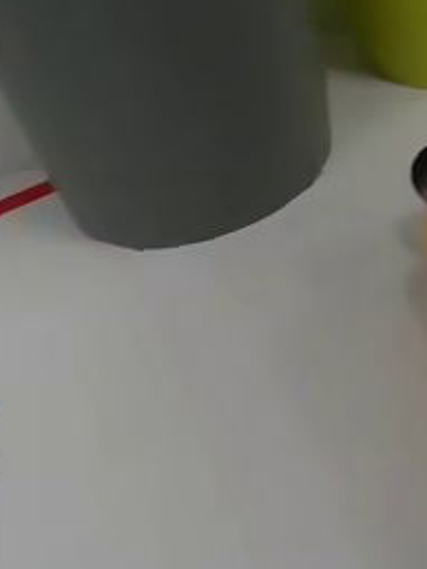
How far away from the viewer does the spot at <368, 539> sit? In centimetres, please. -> 28.9 cm.
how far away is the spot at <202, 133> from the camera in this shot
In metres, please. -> 0.410 m.
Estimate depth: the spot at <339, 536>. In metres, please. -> 0.292 m.
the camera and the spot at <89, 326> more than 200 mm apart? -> Yep.
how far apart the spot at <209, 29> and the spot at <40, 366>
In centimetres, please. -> 16.9 cm.
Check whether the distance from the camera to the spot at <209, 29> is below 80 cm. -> Yep.
